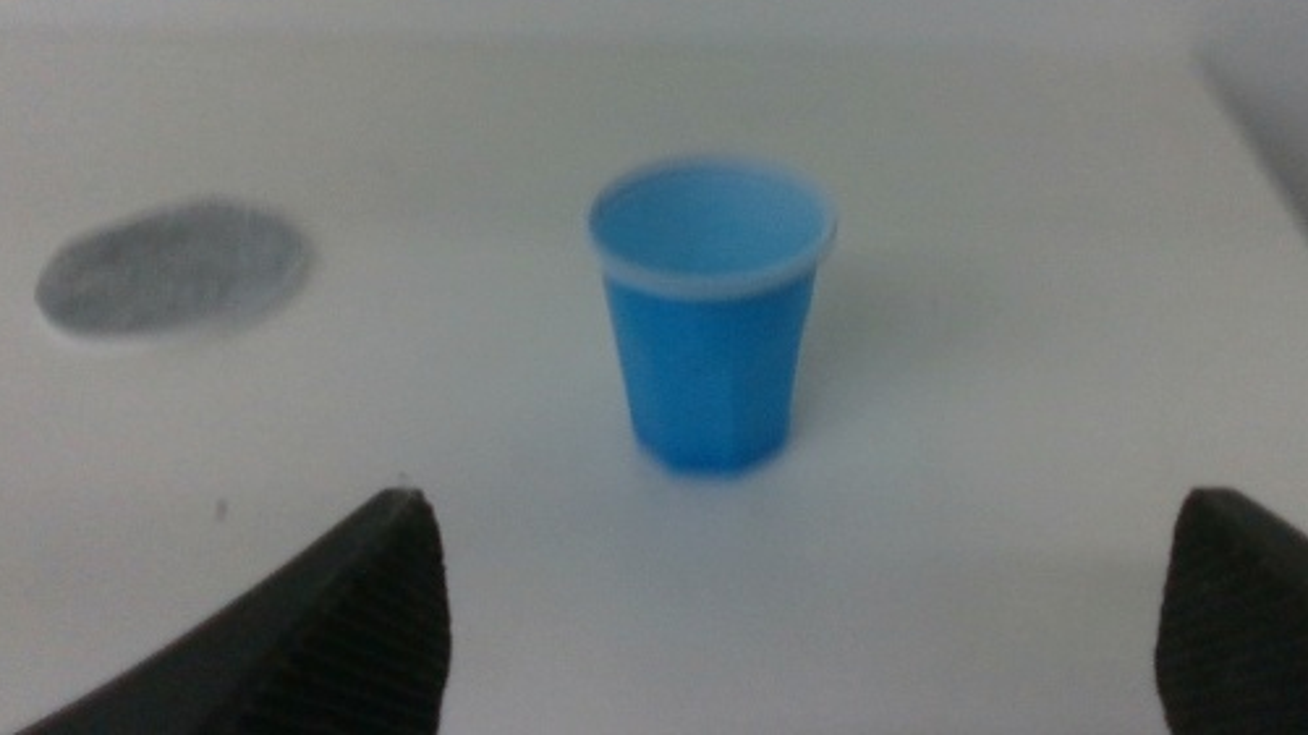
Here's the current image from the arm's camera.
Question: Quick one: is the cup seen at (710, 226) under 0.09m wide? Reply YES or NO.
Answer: YES

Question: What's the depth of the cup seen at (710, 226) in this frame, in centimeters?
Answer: Looks like 35.0cm.

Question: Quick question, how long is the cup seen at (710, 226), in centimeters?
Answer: My estimate is 9.5cm.

